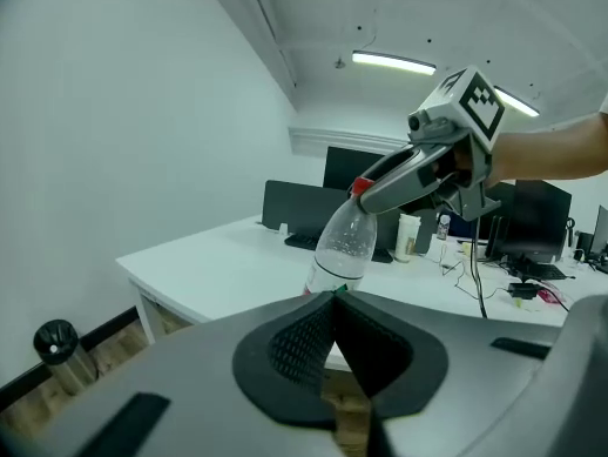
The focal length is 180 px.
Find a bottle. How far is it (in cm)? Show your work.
Location: (345, 247)
Edge pixels: (323, 232), (374, 249)
Size in the image = √((374 - 323)² + (249 - 232)²) = 54 px
Physical size ≈ 5.5 cm
Distance from the camera = focal length × physical size / size in the image = 180 × 5.5 / 54 = 18.3 cm
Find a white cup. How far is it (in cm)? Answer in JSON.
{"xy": [409, 223], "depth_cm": 67.0}
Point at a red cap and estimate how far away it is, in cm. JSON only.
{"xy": [362, 183], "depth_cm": 18.3}
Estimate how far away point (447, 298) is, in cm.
43.9
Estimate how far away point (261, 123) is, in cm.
218.8
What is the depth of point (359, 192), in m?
0.18
